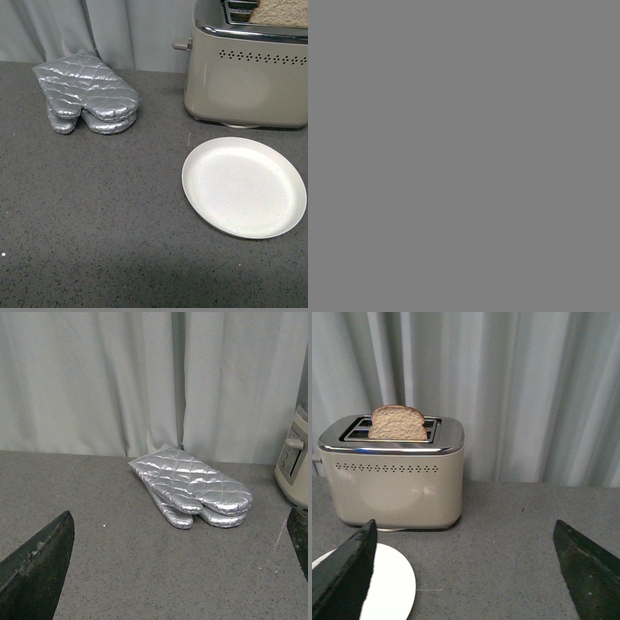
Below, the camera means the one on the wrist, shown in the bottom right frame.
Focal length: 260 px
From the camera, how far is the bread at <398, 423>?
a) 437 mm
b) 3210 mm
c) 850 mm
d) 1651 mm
a
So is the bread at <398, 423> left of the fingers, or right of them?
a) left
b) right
a
